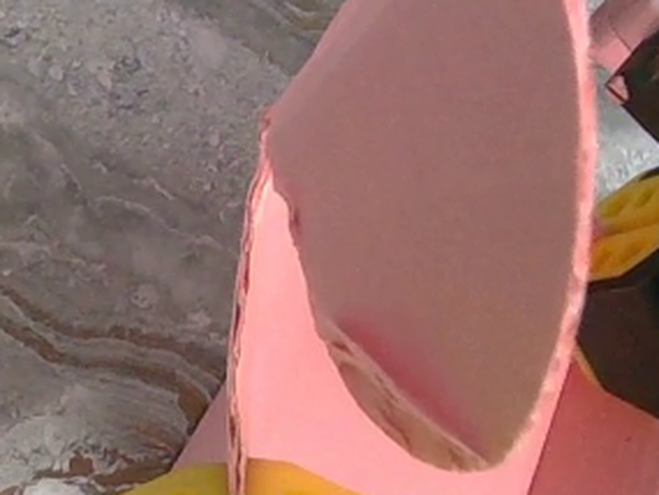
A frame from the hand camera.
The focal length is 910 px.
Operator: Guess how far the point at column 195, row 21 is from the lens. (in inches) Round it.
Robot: about 10 inches
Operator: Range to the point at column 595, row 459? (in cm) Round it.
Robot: about 25 centimeters
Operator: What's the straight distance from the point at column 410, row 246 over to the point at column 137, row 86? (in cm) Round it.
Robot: about 16 centimeters
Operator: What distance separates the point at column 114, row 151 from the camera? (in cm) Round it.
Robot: about 22 centimeters
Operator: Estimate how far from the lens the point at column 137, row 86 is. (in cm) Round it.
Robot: about 23 centimeters
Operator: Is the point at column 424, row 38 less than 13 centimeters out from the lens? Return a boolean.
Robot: true
